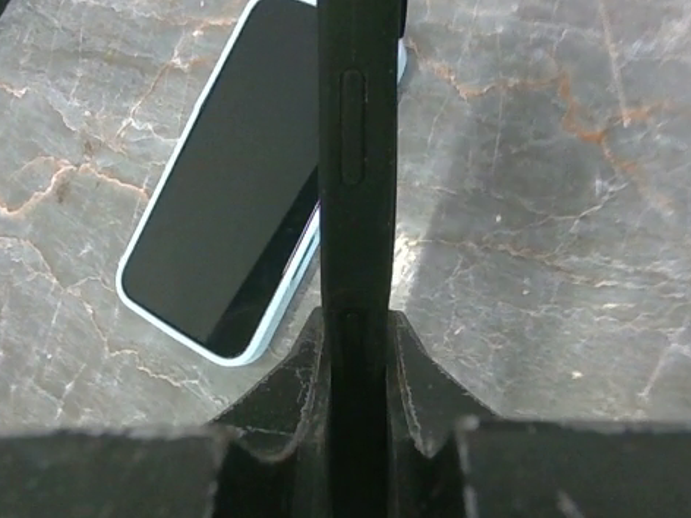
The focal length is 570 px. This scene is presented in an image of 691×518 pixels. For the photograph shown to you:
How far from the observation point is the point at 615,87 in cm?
20.5

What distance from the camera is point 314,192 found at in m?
0.224

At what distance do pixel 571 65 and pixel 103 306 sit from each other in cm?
22.4

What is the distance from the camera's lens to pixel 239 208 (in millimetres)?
234

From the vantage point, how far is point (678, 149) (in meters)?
0.196

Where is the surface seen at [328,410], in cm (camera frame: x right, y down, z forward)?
(-0.3, 2.3, 8.9)

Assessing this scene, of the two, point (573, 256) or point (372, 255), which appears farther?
point (573, 256)

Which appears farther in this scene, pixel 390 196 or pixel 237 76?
pixel 237 76

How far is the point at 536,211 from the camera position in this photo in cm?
20.9

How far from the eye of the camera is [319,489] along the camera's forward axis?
6.9 centimetres

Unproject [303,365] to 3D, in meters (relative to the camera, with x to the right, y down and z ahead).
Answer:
(-0.007, 0.019, 0.105)

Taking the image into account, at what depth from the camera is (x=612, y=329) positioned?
19.8 centimetres

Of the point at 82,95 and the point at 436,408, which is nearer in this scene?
the point at 436,408

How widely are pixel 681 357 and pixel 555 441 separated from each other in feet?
0.619

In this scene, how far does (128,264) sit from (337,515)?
0.578ft

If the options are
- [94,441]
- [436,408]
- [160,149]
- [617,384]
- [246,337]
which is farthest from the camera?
[160,149]

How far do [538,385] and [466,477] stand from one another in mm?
185

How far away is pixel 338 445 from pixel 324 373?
0.013m

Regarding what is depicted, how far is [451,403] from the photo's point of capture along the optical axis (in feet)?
0.281

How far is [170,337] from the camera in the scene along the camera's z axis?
252 mm

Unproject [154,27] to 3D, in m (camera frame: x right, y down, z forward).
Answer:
(-0.090, -0.110, 0.271)

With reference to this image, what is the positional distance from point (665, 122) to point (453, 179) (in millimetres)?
79

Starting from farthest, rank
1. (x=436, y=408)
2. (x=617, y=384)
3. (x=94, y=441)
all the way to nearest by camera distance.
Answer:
(x=617, y=384) > (x=436, y=408) > (x=94, y=441)
